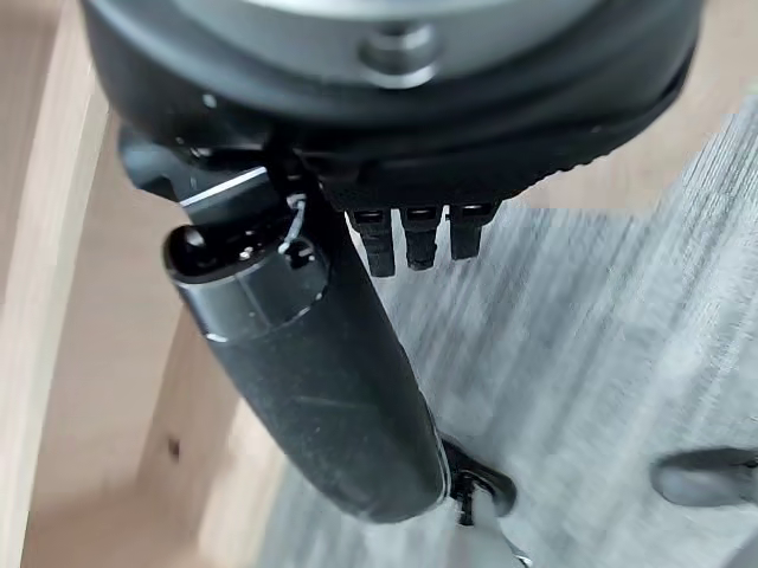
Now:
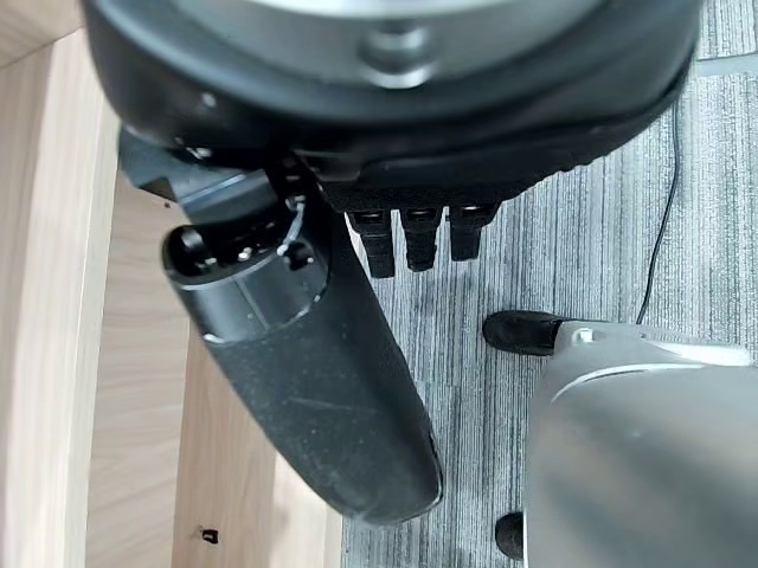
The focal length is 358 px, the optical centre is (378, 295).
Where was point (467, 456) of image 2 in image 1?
hidden
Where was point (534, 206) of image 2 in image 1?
hidden
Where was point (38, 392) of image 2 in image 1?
out of view
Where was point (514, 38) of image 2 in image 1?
on the gripper
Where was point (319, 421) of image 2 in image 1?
on the gripper
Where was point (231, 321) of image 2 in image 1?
moved
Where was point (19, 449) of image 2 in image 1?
out of view
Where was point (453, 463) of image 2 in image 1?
hidden
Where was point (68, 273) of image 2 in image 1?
out of view
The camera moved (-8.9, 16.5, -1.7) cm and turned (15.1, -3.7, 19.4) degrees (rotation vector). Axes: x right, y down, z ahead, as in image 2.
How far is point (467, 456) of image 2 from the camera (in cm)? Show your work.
Same point in image 1: hidden, so can't triangulate
Depth ≈ 60.6 cm
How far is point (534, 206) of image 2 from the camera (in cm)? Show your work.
Same point in image 1: hidden, so can't triangulate
Depth ≈ 58.9 cm
